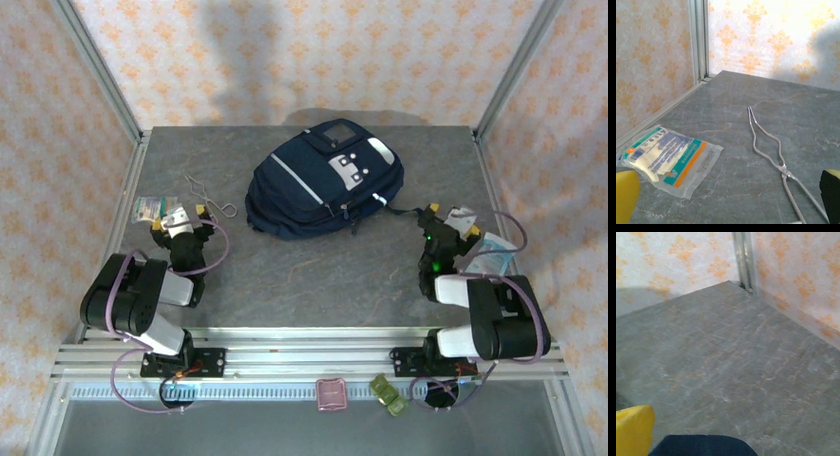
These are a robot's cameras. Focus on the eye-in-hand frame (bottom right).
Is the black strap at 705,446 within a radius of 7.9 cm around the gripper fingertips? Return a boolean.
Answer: false
